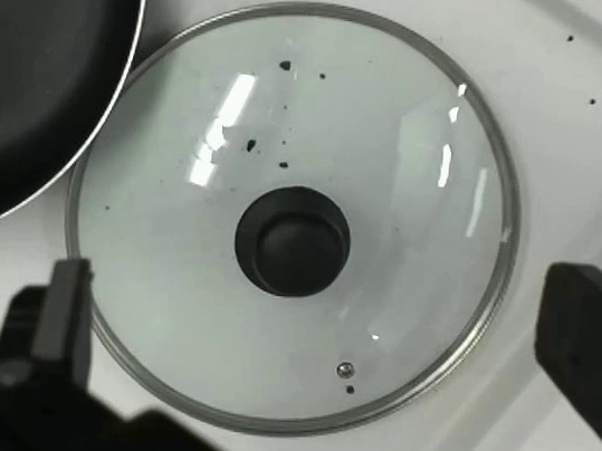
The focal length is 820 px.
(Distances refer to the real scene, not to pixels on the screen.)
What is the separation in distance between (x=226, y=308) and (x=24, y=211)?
0.427 ft

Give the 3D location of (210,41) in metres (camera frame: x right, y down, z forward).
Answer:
(-0.049, -0.100, 0.442)

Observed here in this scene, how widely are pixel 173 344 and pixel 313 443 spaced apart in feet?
0.349

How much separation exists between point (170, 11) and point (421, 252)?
195mm

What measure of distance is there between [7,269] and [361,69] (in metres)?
0.231

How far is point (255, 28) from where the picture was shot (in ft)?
1.453

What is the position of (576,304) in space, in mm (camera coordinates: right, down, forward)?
(48, 14, 159)

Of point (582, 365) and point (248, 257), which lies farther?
point (248, 257)

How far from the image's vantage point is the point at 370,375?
49.7 centimetres

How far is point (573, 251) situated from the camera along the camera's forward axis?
49.2 centimetres

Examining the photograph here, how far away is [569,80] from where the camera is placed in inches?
18.45

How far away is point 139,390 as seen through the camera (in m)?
0.489

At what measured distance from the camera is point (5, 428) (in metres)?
0.102

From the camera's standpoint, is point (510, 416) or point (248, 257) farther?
point (510, 416)

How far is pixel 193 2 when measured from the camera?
0.438 m

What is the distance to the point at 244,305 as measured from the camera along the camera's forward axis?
0.479 metres

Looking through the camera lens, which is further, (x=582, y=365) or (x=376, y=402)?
(x=376, y=402)

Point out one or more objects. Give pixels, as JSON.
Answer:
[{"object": "glass lid", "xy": [202, 241]}]
